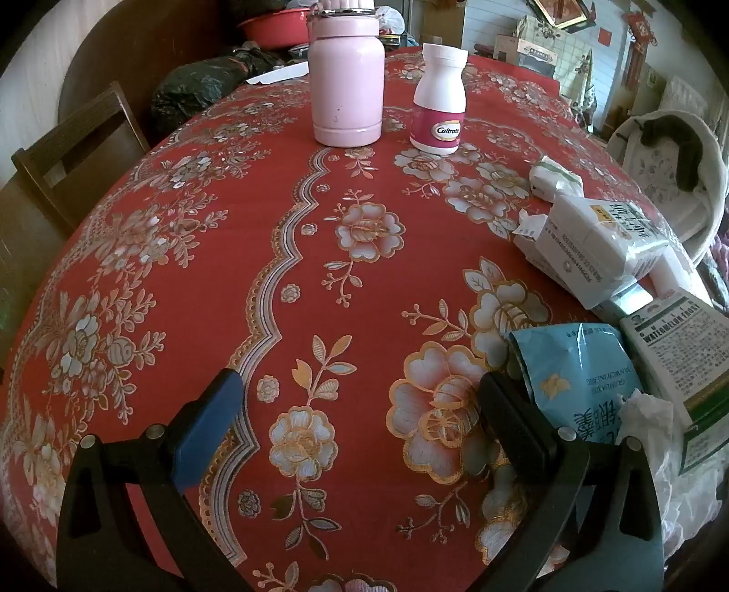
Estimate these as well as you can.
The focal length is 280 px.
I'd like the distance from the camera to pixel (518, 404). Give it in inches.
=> about 3.2 in
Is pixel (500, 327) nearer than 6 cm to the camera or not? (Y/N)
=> N
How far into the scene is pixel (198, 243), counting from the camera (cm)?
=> about 16.4 cm
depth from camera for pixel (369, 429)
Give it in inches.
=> about 4.0 in
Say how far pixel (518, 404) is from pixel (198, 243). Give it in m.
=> about 0.198 m
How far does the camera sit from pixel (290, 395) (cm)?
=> about 11.0 cm
